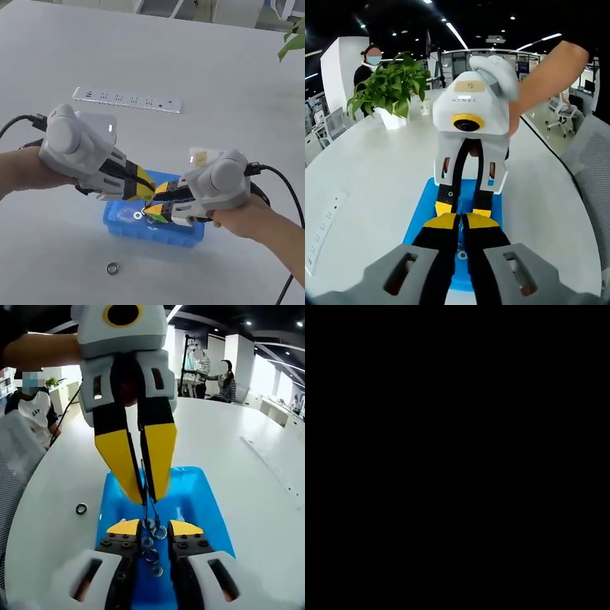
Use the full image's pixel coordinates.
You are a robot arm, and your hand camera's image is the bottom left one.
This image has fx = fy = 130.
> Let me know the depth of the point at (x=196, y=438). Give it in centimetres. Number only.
33.7
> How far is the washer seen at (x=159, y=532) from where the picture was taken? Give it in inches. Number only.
5.8
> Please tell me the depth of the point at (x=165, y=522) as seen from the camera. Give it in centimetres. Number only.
16.0
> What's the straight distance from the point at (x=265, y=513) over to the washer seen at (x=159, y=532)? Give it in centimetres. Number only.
18.7
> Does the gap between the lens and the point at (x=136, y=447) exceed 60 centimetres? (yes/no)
no
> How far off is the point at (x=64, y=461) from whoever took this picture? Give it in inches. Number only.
9.9
